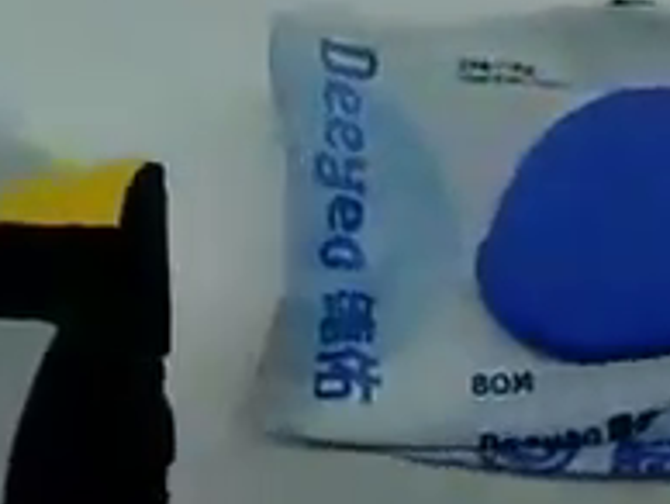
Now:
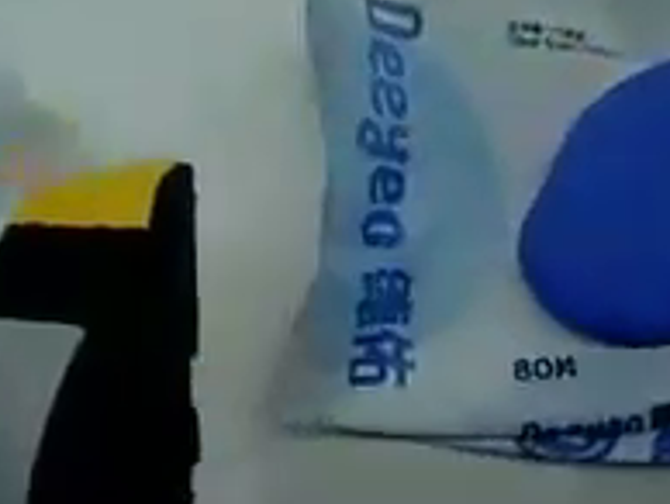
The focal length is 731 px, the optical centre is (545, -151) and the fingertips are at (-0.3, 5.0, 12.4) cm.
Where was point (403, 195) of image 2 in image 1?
[361, 223]
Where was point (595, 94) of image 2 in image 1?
[546, 125]
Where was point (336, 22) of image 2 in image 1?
[293, 65]
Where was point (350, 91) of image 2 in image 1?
[306, 128]
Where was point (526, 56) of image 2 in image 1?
[476, 91]
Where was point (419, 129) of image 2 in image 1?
[376, 163]
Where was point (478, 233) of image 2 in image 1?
[434, 257]
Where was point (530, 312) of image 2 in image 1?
[487, 330]
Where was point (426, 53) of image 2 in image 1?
[381, 92]
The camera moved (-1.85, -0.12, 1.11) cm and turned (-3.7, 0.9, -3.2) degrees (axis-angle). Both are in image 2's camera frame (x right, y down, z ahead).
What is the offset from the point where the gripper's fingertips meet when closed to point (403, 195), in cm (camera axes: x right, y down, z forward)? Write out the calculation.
Same point in image 1: (361, 223)
Lens distortion: too large to triangulate
Estimated depth ≈ 13.7 cm
Right of the camera ≈ -2.9 cm
Down from the camera ≈ 7.2 cm
Offset = (right, down, depth) − fingertips = (-2.9, 7.2, 13.7) − (-0.3, 5.0, 12.4) = (-2.6, 2.2, 1.3) cm
Between the fingers? no
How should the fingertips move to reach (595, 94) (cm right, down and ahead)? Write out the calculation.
Same point in image 1: (546, 125)
Lens distortion: noticeable, but triangulation still works here
Corrected for the turn = (546, 125) rotated by (3.7, -0.9, 3.2) degrees = (521, 72)
Disparity in x = 521 − 595 = -74 px
Pixels from centre = 521 − 545 = -24 px
Depth = (focal length × move right − pixels from centre × move ahead) / disparity = (731 × (-1.85) − (-24) × 1.11) / (-74) = (-1352.35 − (-26.64)) / (-74) = -1325.71 / (-74) = 17.9 cm
Right of the camera ≈ 1.3 cm
Down from the camera ≈ 6.2 cm
Offset = (right, down, depth) − fingertips = (1.3, 6.2, 17.9) − (-0.3, 5.0, 12.4) = (1.6, 1.2, 5.5) cm
Between the fingers? no
